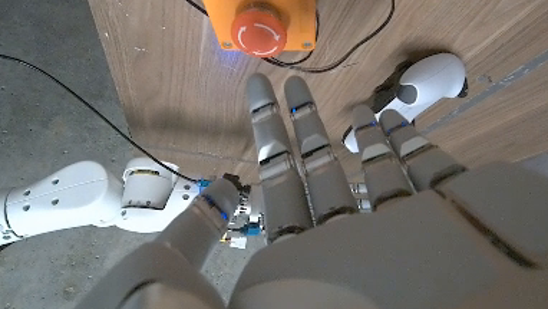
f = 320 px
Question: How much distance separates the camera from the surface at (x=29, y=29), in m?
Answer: 0.911 meters.

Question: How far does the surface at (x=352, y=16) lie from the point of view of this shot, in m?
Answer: 0.304 meters.

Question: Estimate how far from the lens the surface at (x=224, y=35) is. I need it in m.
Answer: 0.249 meters.

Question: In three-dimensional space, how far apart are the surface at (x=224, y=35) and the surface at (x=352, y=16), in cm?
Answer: 13.4 centimeters.

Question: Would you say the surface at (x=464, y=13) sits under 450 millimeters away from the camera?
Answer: Yes.

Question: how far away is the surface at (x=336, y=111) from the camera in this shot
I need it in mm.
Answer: 481 millimeters.

